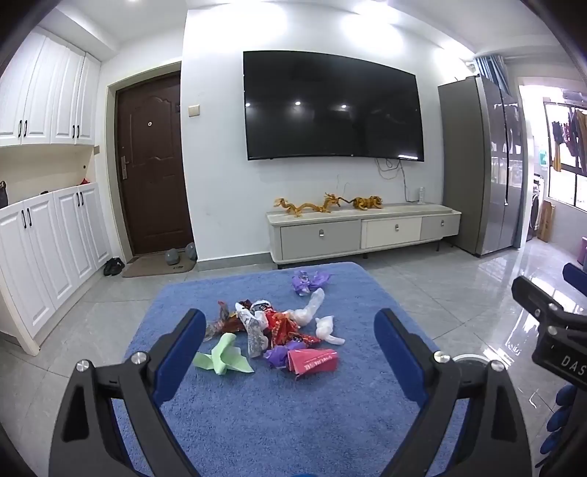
> Is the point at (441, 104) nearer to the camera than the point at (234, 105), or the other way round?
point at (234, 105)
> Tell me which of the point at (136, 227) and the point at (302, 298) sits nearer to the lens.
point at (302, 298)
> Tell which is farther away: the point at (222, 263) or the point at (349, 398).
point at (222, 263)
> Distance, the point at (349, 398) to the point at (222, 263)? Use metres. A rough figure will do.
1.6
